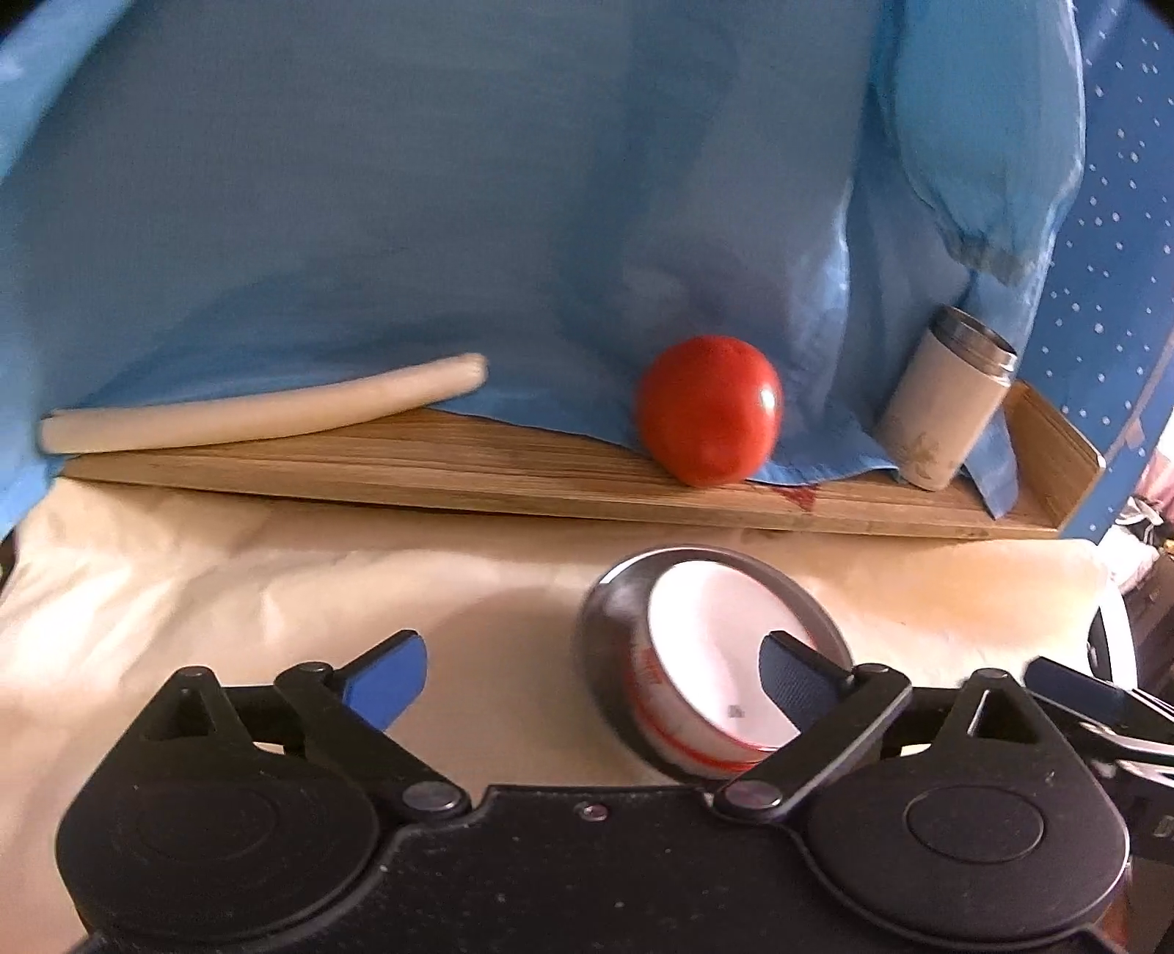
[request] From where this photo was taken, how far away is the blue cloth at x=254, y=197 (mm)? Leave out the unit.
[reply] 176
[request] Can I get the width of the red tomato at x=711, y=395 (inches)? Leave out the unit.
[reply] 3
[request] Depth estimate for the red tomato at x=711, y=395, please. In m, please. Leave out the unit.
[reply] 0.24
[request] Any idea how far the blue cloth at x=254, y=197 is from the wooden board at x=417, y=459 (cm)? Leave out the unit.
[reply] 14
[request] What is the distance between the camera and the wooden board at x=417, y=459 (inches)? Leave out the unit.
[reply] 9
